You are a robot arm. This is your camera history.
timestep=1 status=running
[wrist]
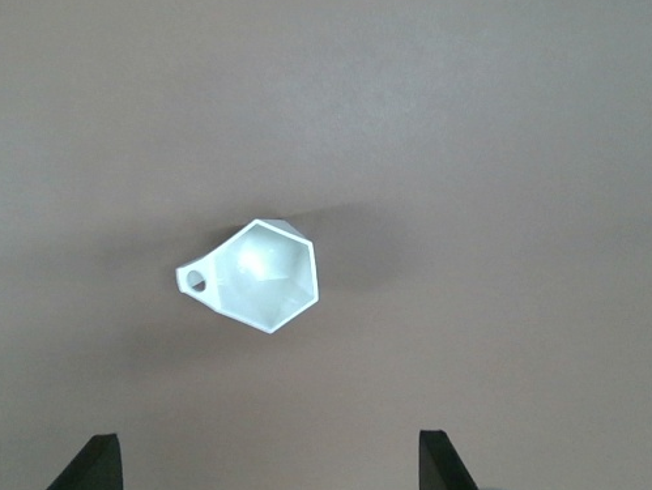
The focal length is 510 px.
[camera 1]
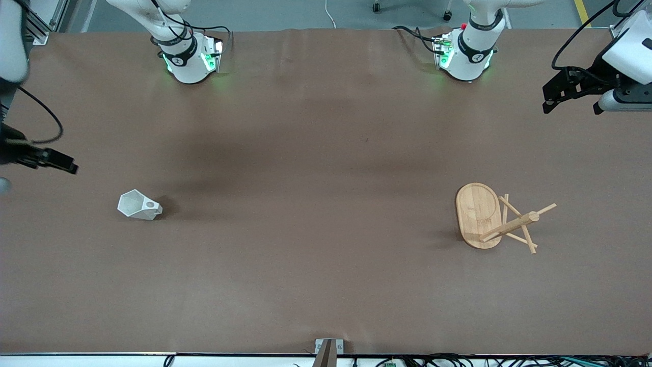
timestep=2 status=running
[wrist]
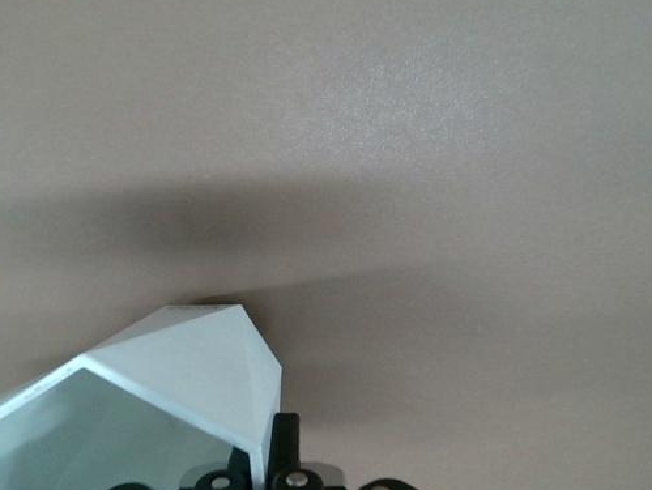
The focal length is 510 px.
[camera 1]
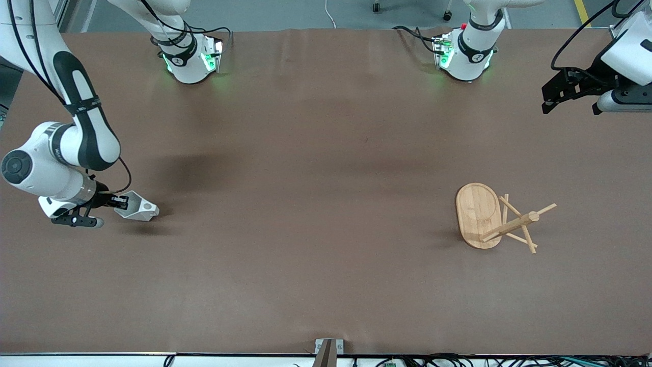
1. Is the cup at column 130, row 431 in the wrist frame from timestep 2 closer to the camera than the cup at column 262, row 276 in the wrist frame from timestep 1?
Yes.
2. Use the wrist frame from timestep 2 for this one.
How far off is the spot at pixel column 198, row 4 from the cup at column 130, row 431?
About 17 cm.
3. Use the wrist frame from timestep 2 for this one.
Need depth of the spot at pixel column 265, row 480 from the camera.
About 12 cm.
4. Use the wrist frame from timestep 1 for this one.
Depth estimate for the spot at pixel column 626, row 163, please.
About 48 cm.
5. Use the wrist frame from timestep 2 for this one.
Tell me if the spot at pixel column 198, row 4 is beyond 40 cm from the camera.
No.
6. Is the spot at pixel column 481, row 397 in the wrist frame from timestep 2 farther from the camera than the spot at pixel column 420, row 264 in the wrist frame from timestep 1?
No.
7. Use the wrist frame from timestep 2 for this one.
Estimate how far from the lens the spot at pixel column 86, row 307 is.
About 22 cm.
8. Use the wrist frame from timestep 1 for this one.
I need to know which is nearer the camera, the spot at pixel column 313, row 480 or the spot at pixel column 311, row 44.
The spot at pixel column 311, row 44.
